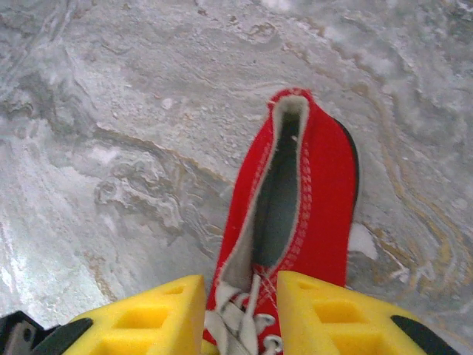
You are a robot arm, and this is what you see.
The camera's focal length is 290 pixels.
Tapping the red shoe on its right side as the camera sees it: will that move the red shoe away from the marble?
No
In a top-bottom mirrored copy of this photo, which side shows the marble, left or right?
Left
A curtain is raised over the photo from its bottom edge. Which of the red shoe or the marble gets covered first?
The red shoe
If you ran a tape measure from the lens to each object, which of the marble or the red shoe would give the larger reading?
The marble
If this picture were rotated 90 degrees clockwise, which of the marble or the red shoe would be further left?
The red shoe
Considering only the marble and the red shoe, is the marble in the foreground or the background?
The background
